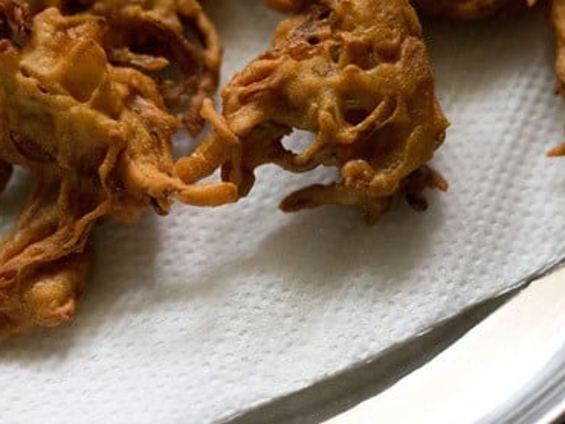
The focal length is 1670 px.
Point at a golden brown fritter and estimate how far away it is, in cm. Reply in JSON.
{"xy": [71, 168], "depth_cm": 34.0}
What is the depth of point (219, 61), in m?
0.360
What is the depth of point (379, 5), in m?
0.334
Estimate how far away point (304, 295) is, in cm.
34.3
